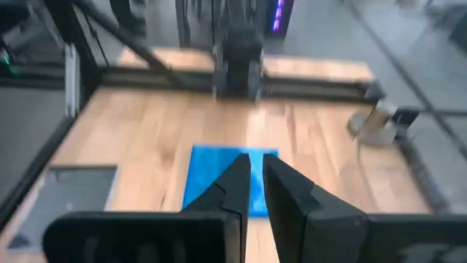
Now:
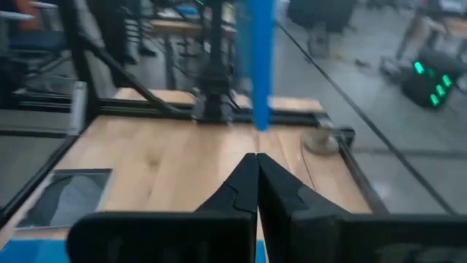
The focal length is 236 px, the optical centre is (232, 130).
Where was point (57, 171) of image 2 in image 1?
[53, 167]
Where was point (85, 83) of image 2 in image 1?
[76, 49]
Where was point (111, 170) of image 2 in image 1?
[116, 166]
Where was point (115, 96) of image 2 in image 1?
[117, 61]
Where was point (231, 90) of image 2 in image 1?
[260, 54]
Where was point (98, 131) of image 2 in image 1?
[99, 112]
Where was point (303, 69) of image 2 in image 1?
[334, 8]
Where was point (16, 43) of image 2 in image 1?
out of view
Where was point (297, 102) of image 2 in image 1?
[340, 67]
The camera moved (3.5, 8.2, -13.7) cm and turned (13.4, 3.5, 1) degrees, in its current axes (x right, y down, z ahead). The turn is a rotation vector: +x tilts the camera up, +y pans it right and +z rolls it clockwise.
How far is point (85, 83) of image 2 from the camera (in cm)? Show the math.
Same point in image 1: (76, 49)
Lens distortion: small
Corrected for the turn = (76, 49) rotated by (-13.4, -3.5, -1) degrees = (62, 108)
Shift in y = 108 − 83 = 25 px
Pixels from centre = 108 − 130 = -22 px
Depth = (focal length × move down − pixels from centre × move ahead) / shift = (236 × 8.2 − (-22) × (-13.7)) / 25 = (1935.2 − 301.4) / 25 = 1633.8 / 25 = 65.4 cm
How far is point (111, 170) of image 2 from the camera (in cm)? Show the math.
Same point in image 1: (116, 166)
Lens distortion: small
Corrected for the turn = (116, 166) rotated by (-13.4, -3.5, -1) degrees = (90, 231)
Shift in y = 231 − 170 = 61 px
Pixels from centre = 231 − 130 = 101 px
Depth = (focal length × move down − pixels from centre × move ahead) / shift = (236 × 8.2 − 101 × (-13.7)) / 61 = (1935.2 − (-1383.7)) / 61 = 3318.9 / 61 = 54.4 cm
